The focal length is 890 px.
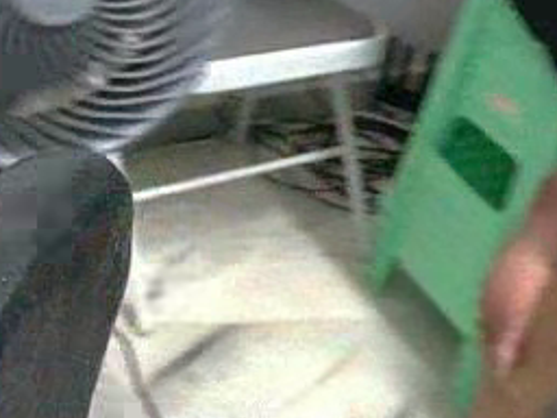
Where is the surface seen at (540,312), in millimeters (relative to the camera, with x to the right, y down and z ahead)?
(281, 111, 938)

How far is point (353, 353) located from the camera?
1228 millimetres

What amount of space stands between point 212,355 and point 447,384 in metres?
0.320

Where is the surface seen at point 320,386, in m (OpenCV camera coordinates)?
(0.056, 0.231, 1.172)

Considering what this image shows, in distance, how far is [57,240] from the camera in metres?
0.078

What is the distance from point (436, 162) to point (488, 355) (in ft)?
0.955

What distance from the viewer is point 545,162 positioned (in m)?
0.998

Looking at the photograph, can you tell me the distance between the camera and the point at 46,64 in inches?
22.27

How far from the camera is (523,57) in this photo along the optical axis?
101.9cm

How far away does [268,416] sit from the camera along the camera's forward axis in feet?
3.678

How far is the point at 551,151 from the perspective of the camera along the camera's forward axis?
0.986 metres

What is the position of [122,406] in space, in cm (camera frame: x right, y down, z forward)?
(-18.7, 23.7, 110.3)

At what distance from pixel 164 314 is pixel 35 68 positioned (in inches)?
28.22

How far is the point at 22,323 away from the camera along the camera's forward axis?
7.0 cm

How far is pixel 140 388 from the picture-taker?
3.705ft

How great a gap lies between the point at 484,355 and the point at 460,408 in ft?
0.553
